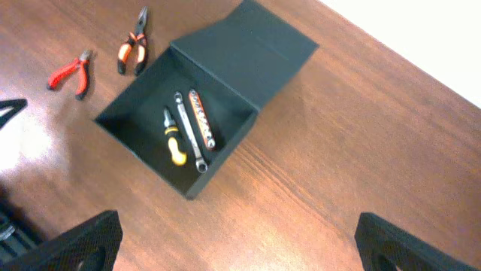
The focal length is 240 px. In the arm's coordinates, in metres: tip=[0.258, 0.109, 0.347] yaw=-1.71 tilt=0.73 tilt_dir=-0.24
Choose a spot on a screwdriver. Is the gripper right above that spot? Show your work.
Screwdriver: at (179, 155)
Going straight down, the gripper lands at: (221, 211)
Gap right in the picture ≈ -0.077 m
Gap up in the picture ≈ 0.094 m
Picture right, in the arm's axes = (cos(yaw), sin(yaw)) = (cos(-1.71), sin(-1.71)) = (-0.139, -0.990)
Picture up, in the arm's axes = (-sin(yaw), cos(yaw)) = (0.990, -0.139)
Move = gap right × picture right + gap up × picture up = -0.077 × (-0.139, -0.990) + 0.094 × (0.990, -0.139) = (0.104, 0.063) m
New position = tip + move = (0.258, 0.109) + (0.104, 0.063) = (0.362, 0.172) m
Distance to move = √(0.104² + 0.063²) = 0.122 m
Lined up (within 0.02 m)? 0.122 ≥ 0.02, so no
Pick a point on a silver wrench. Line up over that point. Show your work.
Silver wrench: at (199, 160)
Going straight down, the gripper lands at: (221, 211)
Gap right in the picture ≈ -0.042 m
Gap up in the picture ≈ 0.089 m
Picture right, in the arm's axes = (cos(yaw), sin(yaw)) = (cos(-1.71), sin(-1.71)) = (-0.139, -0.990)
Picture up, in the arm's axes = (-sin(yaw), cos(yaw)) = (0.990, -0.139)
Move = gap right × picture right + gap up × picture up = -0.042 × (-0.139, -0.990) + 0.089 × (0.990, -0.139) = (0.094, 0.029) m
New position = tip + move = (0.258, 0.109) + (0.094, 0.029) = (0.352, 0.138) m
Distance to move = √(0.094² + 0.029²) = 0.098 m
Lined up before moving (within 0.02 m)? 0.098 ≥ 0.02, so no
